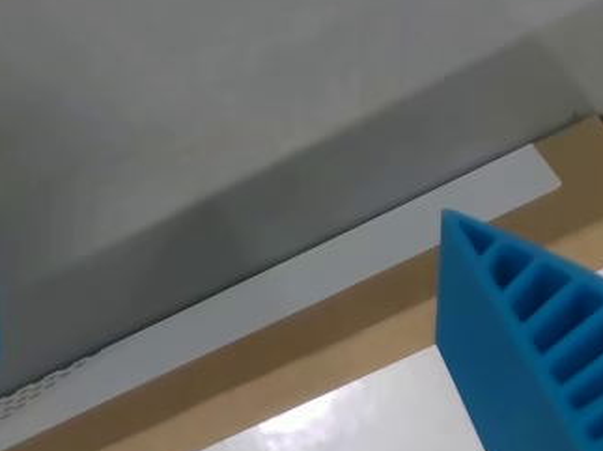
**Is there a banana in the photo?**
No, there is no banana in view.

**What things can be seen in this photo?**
Blue ribbed gripper finger, white strip, brown strip, grey surface, shiny white surface

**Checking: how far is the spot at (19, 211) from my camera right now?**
approx. 34.6 cm

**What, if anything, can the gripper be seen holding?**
The gripper isn't seen holding anything.

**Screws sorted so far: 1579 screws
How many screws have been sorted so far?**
So far, 1579 screws have been sorted.

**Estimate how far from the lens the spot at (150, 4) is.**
approx. 32.2 cm

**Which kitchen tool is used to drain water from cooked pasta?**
A colander

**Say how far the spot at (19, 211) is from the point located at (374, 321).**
approx. 11.9 cm

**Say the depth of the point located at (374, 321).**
approx. 30.5 cm

